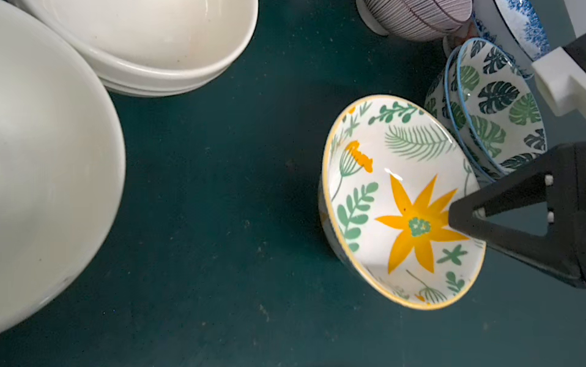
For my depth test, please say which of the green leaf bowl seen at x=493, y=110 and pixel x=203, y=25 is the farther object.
the green leaf bowl seen at x=493, y=110
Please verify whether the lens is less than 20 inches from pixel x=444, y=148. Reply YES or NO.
YES
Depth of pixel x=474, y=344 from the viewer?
12.3 inches
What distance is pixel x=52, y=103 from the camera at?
6.6 inches
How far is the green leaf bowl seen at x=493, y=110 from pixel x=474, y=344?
7.3 inches
